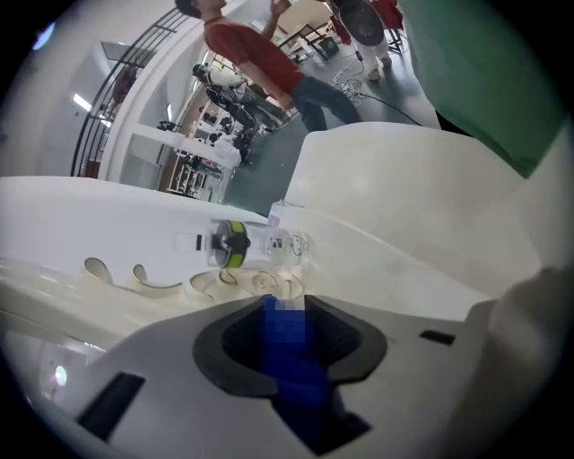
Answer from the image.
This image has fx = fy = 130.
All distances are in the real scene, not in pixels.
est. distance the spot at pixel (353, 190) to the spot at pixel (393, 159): 10.4 cm.
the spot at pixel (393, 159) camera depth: 20.8 cm.
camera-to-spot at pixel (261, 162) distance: 206.8 cm.
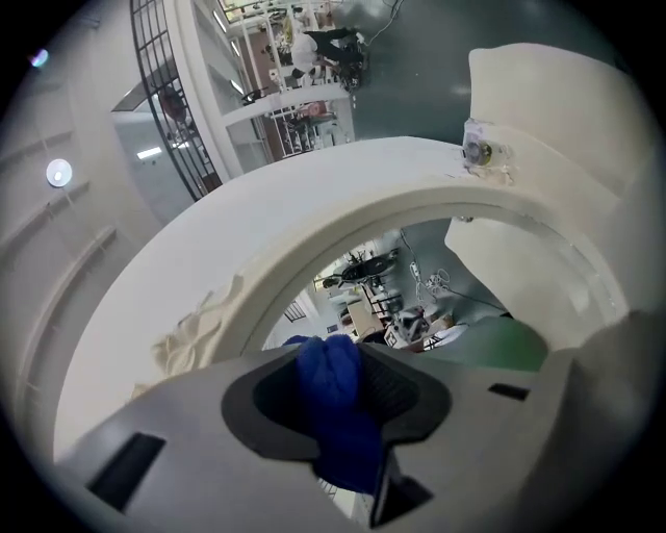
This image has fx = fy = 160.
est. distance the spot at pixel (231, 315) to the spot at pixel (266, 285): 4.2 cm.
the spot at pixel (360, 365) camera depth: 8.7 cm.
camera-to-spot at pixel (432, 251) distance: 192.4 cm.
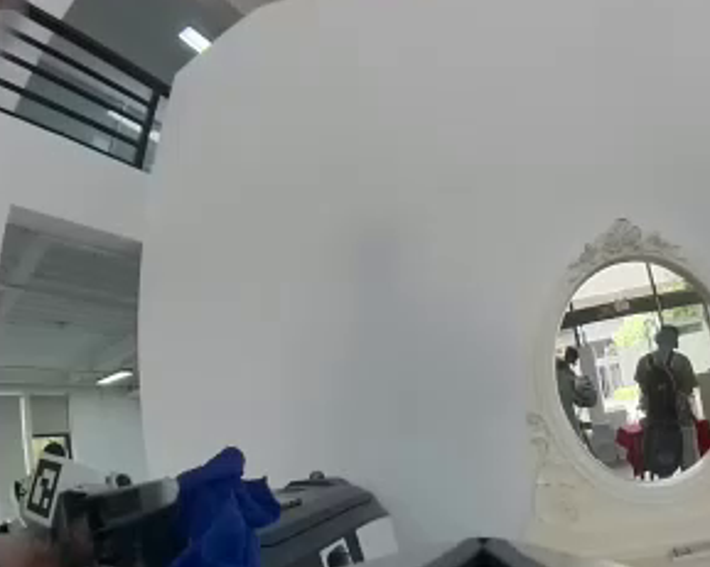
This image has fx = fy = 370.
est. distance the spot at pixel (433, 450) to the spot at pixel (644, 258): 75.9 cm.
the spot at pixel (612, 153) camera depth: 83.8 cm.
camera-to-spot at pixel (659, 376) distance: 67.2 cm.
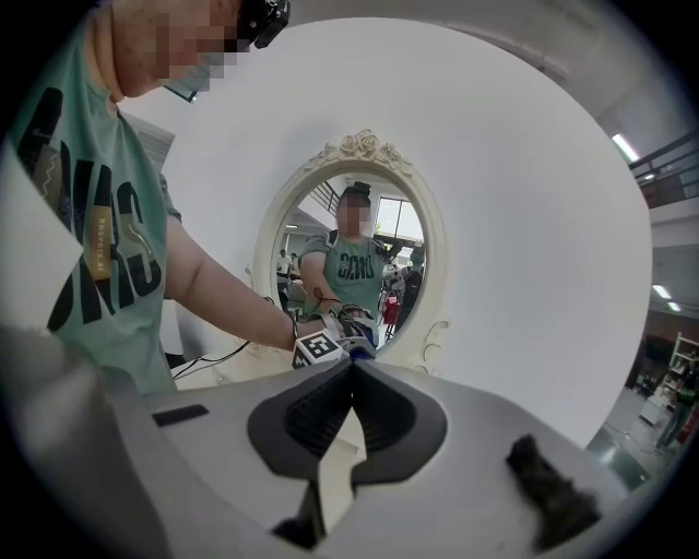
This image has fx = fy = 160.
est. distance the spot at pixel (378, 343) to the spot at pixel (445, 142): 54.4 cm.
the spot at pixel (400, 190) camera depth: 38.6 cm.
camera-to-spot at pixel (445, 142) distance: 31.3 cm.
